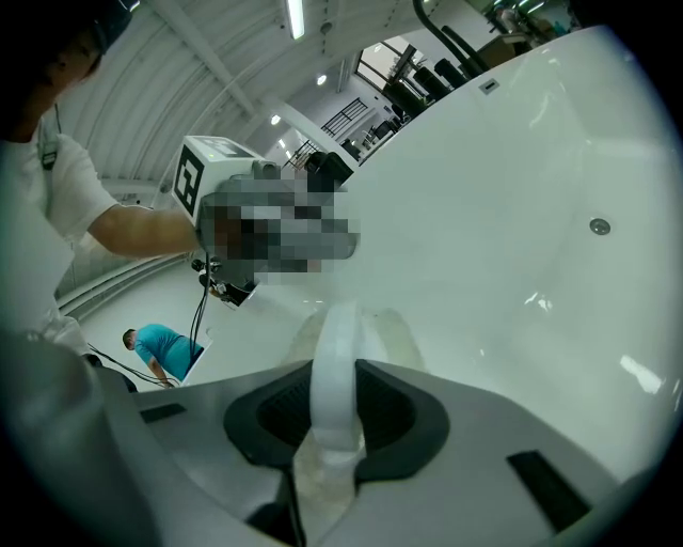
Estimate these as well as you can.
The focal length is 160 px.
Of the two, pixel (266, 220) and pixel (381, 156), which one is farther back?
I think pixel (381, 156).
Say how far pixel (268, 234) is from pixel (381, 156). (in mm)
Straight line: 245 mm.
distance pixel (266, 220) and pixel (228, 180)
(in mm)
I'd say 68 mm.
